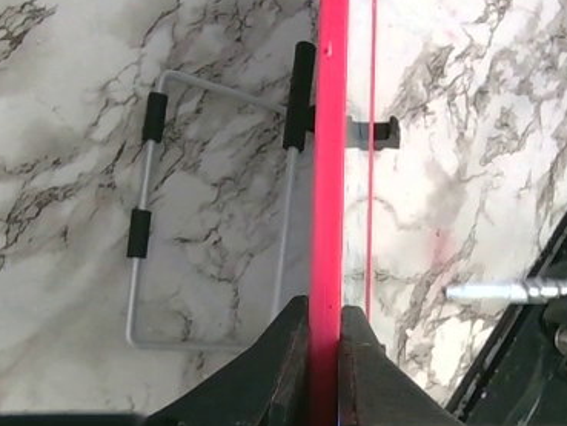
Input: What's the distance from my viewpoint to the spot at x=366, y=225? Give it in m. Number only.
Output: 0.426
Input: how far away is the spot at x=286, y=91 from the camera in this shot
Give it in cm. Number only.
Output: 39.5
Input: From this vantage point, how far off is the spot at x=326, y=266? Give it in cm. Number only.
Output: 12.4
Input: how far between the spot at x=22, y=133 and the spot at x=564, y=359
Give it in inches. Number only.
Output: 19.4
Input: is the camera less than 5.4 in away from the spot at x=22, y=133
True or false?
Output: false
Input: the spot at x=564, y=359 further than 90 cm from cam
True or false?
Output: false
